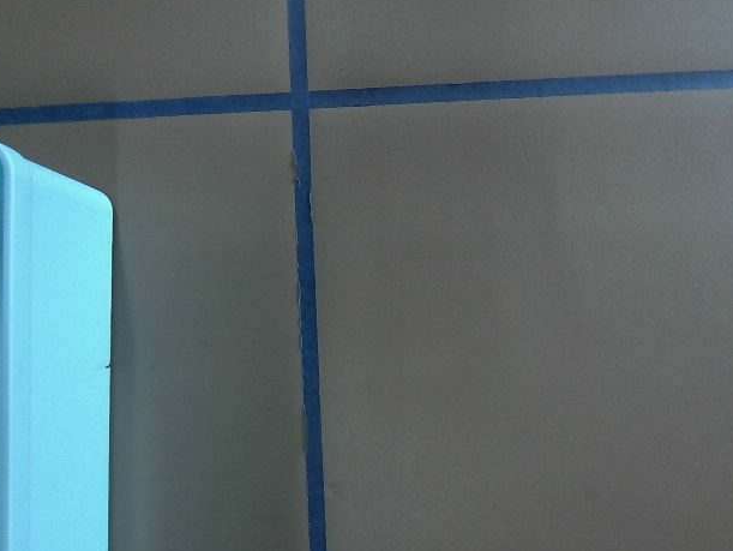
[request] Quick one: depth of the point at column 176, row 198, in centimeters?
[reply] 32.8 cm
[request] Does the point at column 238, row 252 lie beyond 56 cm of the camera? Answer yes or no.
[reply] no
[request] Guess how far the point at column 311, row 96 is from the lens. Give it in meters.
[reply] 0.325 m
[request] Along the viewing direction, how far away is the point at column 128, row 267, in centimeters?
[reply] 32.9 cm
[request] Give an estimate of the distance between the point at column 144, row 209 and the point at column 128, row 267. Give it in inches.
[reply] 1.4 in
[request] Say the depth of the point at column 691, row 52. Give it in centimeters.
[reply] 31.7 cm
